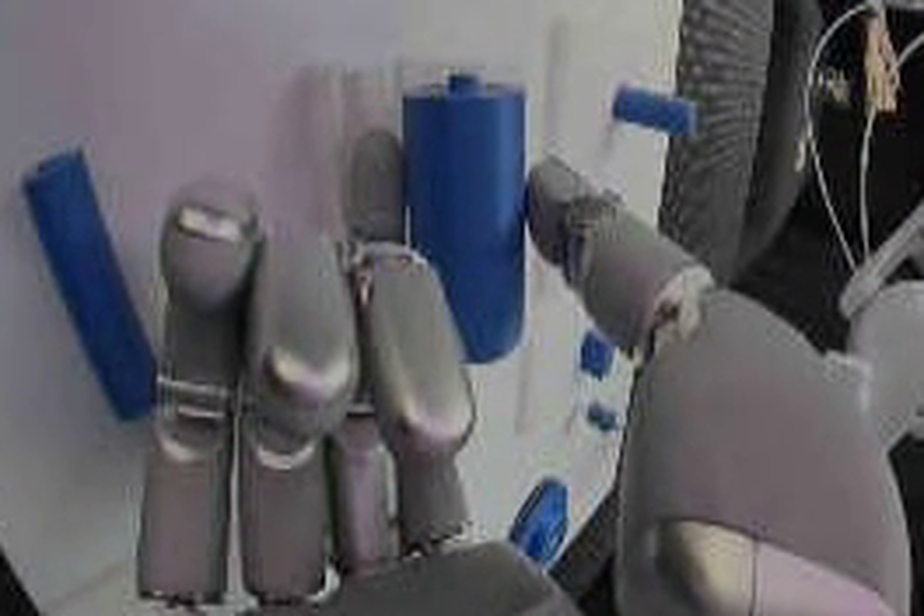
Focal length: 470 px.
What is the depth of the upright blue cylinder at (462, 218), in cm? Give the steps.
Real size ≈ 3.2 cm
Edge pixels: (407, 218), (523, 218)
Size in pixels = 523 - 407 = 116 px
Depth = focal length × real size / size in pixels = 470 × 3.2 / 116 = 13.0 cm
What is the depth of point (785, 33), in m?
1.10
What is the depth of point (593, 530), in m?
0.44
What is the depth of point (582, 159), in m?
0.23
